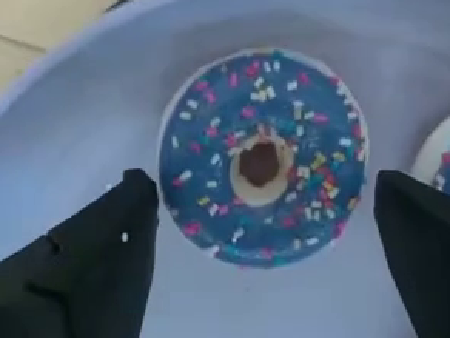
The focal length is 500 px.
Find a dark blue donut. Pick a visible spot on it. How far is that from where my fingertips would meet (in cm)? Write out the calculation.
Where the fingertips would meet: pixel (266, 188), depth: about 10.9 cm
Dark blue donut: pixel (262, 158), depth: about 10.3 cm
Forward = object depth - fingertip depth = 10.3 - 10.9 = -0.6 cm
Right of the fingertips: about -0.1 cm
Down from the fingertips: about -0.7 cm
Straight-line distance = sqrt(forward^2 + right^2 + down^2) = sqrt((-0.6)^2 + (-0.1)^2 + (-0.7)^2) = 0.9 cm
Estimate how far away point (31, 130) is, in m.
0.100
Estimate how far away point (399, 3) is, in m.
0.097
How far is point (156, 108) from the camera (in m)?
0.107
